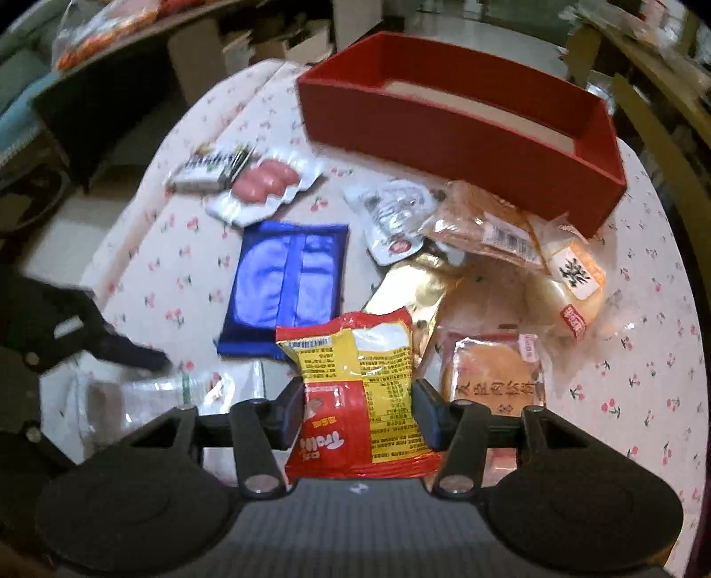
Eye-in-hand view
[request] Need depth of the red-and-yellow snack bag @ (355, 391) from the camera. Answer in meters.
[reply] about 0.133 m
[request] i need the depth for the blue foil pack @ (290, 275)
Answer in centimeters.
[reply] about 21.0 cm
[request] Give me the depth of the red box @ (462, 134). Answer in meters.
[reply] about 0.223 m
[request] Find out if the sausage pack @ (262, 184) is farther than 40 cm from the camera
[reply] nope
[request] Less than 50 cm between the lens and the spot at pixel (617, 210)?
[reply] yep
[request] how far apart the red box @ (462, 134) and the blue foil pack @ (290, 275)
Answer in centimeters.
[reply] about 17.0 cm
